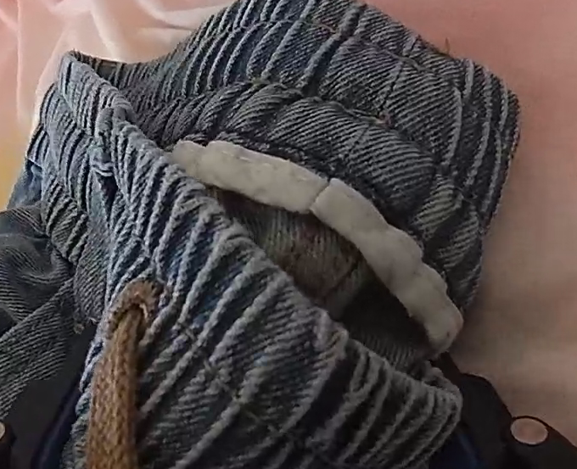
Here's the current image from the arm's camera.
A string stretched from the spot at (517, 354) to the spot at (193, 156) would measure 7.7 centimetres.
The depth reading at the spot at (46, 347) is 10.8 centimetres.
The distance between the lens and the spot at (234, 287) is 7.6 centimetres.
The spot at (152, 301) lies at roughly 8.1 centimetres from the camera.
